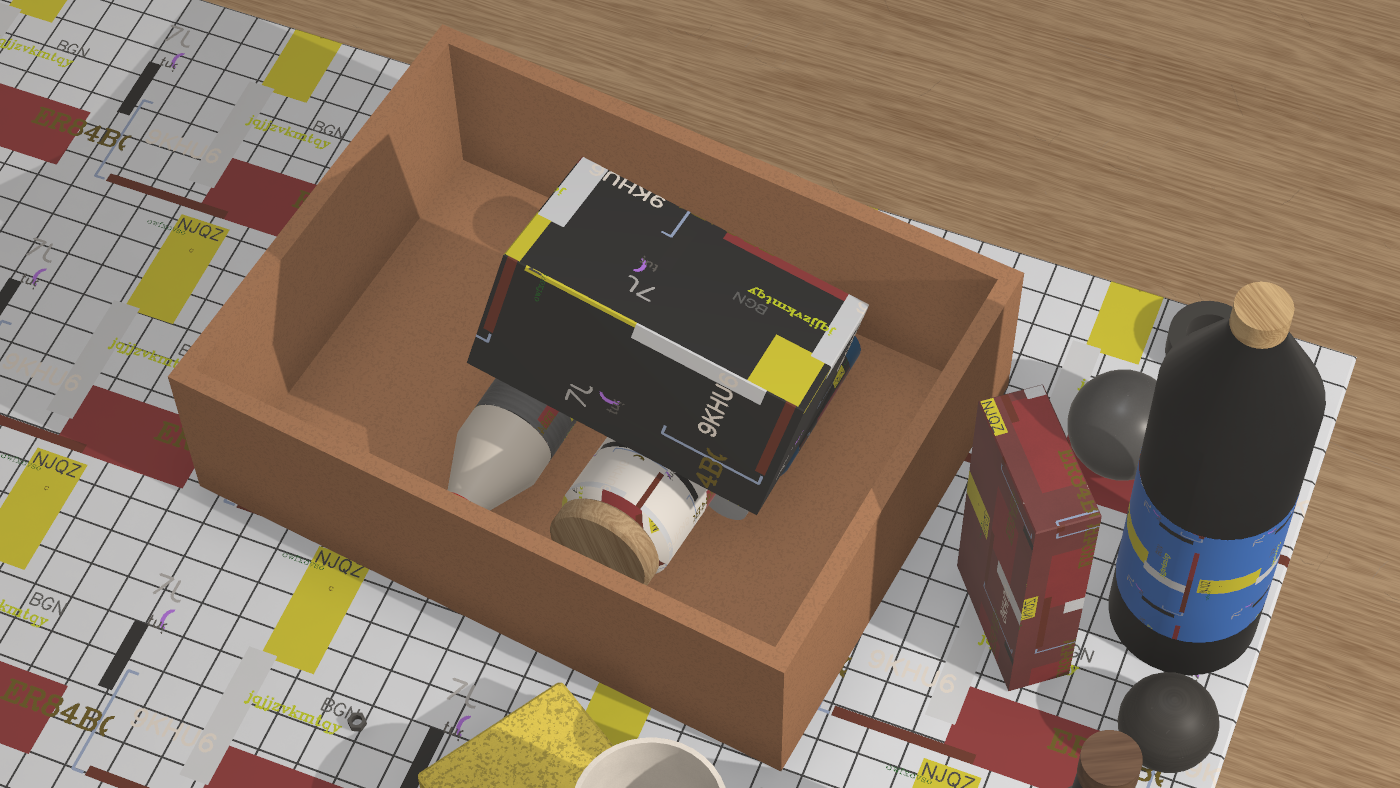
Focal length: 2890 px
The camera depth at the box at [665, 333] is 1.57 metres.
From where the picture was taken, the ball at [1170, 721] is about 1.61 metres away.
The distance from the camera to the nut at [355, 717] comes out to 1.67 metres.
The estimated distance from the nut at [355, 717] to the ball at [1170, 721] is 0.46 metres.
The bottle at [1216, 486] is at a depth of 1.51 metres.
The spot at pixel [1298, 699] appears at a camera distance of 2.60 metres.
